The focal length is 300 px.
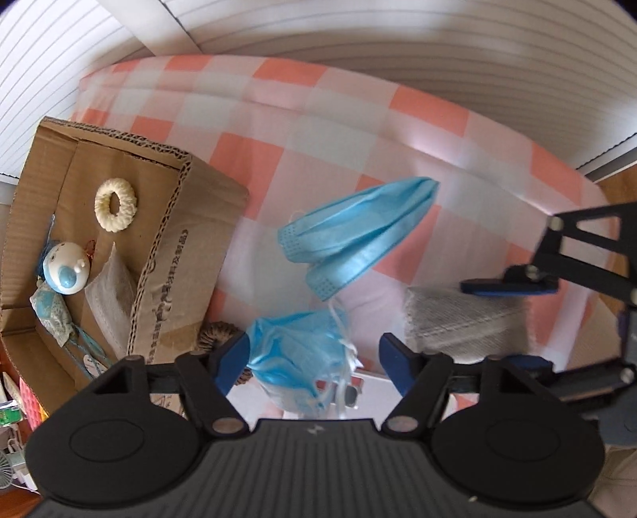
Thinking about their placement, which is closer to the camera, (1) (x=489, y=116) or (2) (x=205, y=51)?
(2) (x=205, y=51)

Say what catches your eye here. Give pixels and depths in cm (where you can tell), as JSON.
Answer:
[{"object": "cream ring", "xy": [116, 203]}, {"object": "round white-and-blue toy", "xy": [66, 267], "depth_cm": 17.9}, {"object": "crumpled blue face mask", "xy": [299, 359], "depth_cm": 14.1}, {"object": "cardboard box", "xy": [167, 247], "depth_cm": 13.3}]

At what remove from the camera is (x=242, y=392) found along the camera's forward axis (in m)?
0.20

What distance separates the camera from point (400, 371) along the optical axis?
0.363 feet

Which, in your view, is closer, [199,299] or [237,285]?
[199,299]

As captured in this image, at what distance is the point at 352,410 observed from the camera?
0.606 ft

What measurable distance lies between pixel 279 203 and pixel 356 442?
0.554ft

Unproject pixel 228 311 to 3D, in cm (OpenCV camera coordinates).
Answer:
(-6.2, 3.2, 20.5)

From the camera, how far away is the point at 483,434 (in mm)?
49

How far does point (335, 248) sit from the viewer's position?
0.475 ft

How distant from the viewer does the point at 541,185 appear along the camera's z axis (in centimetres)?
16.4

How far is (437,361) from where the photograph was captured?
94 mm

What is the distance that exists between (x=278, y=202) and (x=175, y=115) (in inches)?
5.30

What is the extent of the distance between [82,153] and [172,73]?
0.13m

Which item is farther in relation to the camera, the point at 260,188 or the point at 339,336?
the point at 260,188

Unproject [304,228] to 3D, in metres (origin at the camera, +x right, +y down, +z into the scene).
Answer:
(-0.005, -0.019, 0.150)

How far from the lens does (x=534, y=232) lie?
0.544ft

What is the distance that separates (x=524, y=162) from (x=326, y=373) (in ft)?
0.65
